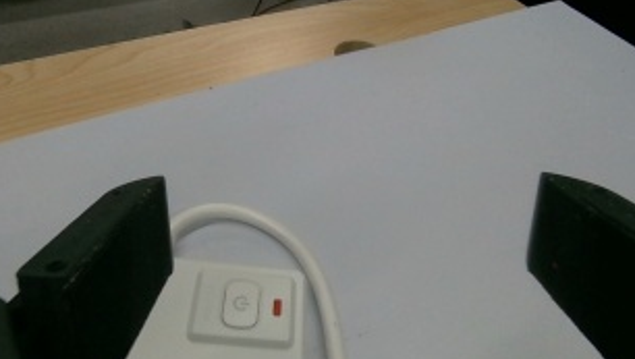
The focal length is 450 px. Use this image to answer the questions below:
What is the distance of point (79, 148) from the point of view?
237 mm

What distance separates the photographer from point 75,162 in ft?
0.76

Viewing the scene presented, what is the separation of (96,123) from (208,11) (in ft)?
4.52

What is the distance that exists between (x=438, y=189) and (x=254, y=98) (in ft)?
0.42

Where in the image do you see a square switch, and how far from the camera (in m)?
(241, 308), 0.168 m

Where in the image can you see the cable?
[322,297]

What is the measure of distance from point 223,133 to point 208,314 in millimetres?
125

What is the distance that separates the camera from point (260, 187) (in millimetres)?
242

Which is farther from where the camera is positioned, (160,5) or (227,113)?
(160,5)

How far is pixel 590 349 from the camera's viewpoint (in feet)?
0.71

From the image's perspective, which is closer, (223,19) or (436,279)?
(436,279)

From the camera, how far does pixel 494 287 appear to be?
0.748 ft

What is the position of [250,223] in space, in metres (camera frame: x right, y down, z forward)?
(-0.033, 0.021, 0.220)

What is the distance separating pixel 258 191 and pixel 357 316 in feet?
0.27

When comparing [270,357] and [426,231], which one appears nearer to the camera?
[270,357]

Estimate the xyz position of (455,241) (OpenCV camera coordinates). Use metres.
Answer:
(0.073, 0.033, 0.243)

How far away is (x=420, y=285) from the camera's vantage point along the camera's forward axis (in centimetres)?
22.1

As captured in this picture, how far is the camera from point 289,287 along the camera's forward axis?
0.18 meters

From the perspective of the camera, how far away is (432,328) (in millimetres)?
208
